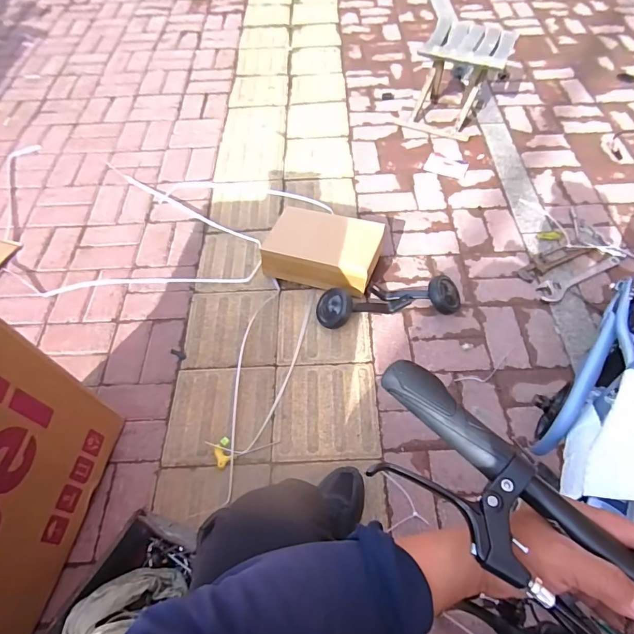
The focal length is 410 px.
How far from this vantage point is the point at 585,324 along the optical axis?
1.079 metres

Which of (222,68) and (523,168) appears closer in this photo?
(523,168)

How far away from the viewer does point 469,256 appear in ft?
4.046

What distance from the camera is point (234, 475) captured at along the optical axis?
0.888 meters

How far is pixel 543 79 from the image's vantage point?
1861 mm

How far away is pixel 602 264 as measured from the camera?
118.0 centimetres

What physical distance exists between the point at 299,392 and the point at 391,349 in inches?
10.36

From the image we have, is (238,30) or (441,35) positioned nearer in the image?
(441,35)

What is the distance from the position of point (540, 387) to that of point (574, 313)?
0.286 meters

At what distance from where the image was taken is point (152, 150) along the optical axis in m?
1.671

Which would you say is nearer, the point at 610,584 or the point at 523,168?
the point at 610,584

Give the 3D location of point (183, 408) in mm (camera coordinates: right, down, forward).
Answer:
(-323, 227, 1003)

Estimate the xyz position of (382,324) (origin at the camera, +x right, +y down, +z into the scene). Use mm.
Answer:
(179, 25, 1113)

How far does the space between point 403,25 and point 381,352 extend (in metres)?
2.006

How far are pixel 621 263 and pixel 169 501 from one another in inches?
53.97

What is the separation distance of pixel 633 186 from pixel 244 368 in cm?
139.1

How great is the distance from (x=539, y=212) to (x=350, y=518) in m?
1.140

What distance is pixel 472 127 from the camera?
63.73 inches

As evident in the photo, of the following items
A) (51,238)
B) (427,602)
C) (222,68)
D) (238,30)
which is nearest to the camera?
(427,602)

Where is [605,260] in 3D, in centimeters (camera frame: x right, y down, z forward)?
(85.4, -16.5, 119.3)

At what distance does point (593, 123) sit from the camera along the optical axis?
64.70 inches

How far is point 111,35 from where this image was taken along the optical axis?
2.337 meters

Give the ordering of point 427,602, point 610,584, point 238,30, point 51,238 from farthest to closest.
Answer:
point 238,30 → point 51,238 → point 427,602 → point 610,584
